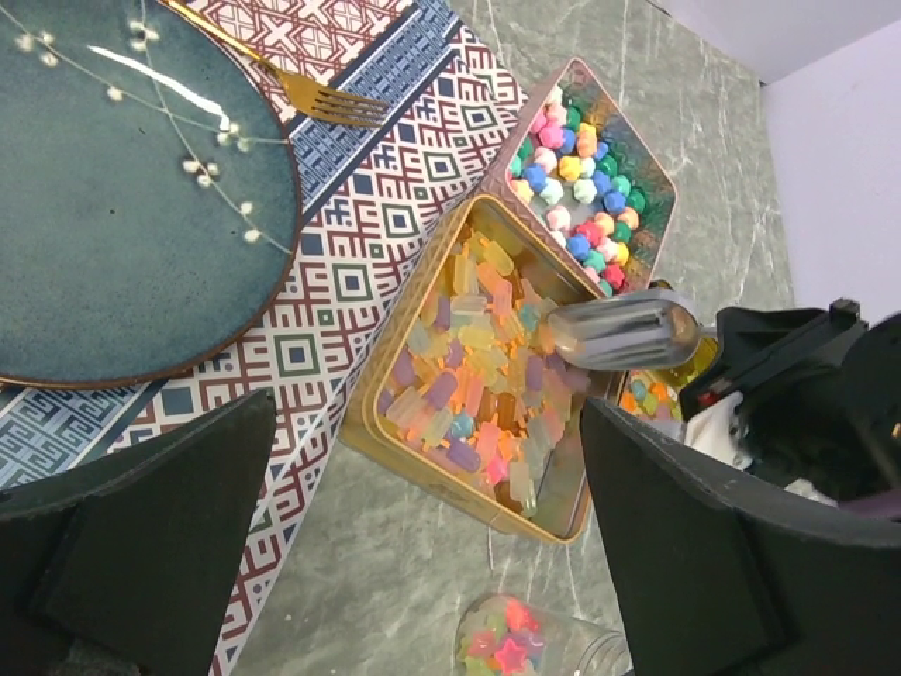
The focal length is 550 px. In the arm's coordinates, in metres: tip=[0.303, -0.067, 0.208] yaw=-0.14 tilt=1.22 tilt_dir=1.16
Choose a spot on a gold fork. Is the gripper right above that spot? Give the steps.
Gold fork: pixel (327, 104)
Spot straight below the gripper: (233, 442)
Gap right in the picture ~ 0.034 m
Gap up in the picture ~ 0.225 m
Picture right, in the arm's axes = (cos(yaw), sin(yaw)) = (cos(-0.14), sin(-0.14)) = (0.990, -0.140)
Picture up, in the arm's axes = (-sin(yaw), cos(yaw)) = (0.140, 0.990)
Move = gap right * picture right + gap up * picture up = 0.034 * (0.990, -0.140) + 0.225 * (0.140, 0.990) = (0.065, 0.218) m
Goal = tip + move = (0.303, -0.067) + (0.065, 0.218) = (0.368, 0.151) m
Distance to move = sqrt(0.065**2 + 0.218**2) = 0.227 m
Lined up (within 0.02 m)? 0.227 >= 0.02, so no
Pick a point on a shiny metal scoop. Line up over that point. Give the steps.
Shiny metal scoop: pixel (642, 330)
Spot straight below the gripper: (233, 442)
Gap right in the picture ~ 0.246 m
Gap up in the picture ~ 0.086 m
Picture right, in the arm's axes = (cos(yaw), sin(yaw)) = (cos(-0.14), sin(-0.14)) = (0.990, -0.140)
Picture up, in the arm's axes = (-sin(yaw), cos(yaw)) = (0.140, 0.990)
Move = gap right * picture right + gap up * picture up = 0.246 * (0.990, -0.140) + 0.086 * (0.140, 0.990) = (0.256, 0.051) m
Goal = tip + move = (0.303, -0.067) + (0.256, 0.051) = (0.559, -0.016) m
Distance to move = sqrt(0.256**2 + 0.051**2) = 0.261 m
Lined up to begin with (within 0.02 m)? 0.261 >= 0.02, so no
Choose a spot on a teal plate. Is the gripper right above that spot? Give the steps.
Teal plate: pixel (151, 183)
Spot straight below the gripper: (233, 442)
Gap right in the picture ~ -0.061 m
Gap up in the picture ~ 0.131 m
Picture right, in the arm's axes = (cos(yaw), sin(yaw)) = (cos(-0.14), sin(-0.14)) = (0.990, -0.140)
Picture up, in the arm's axes = (-sin(yaw), cos(yaw)) = (0.140, 0.990)
Move = gap right * picture right + gap up * picture up = -0.061 * (0.990, -0.140) + 0.131 * (0.140, 0.990) = (-0.042, 0.138) m
Goal = tip + move = (0.303, -0.067) + (-0.042, 0.138) = (0.261, 0.071) m
Distance to move = sqrt((-0.042)**2 + 0.138**2) = 0.144 m
Lined up (within 0.02 m)? 0.144 >= 0.02, so no
